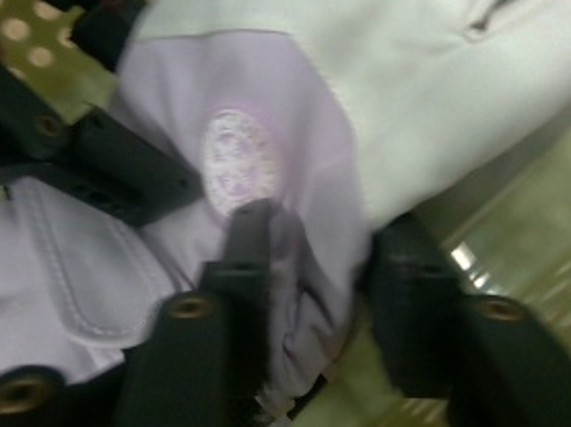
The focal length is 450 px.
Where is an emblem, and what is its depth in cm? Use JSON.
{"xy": [240, 161], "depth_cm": 9.4}
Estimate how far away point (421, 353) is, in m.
0.073
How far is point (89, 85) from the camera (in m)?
0.200
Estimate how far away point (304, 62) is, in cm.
8.9
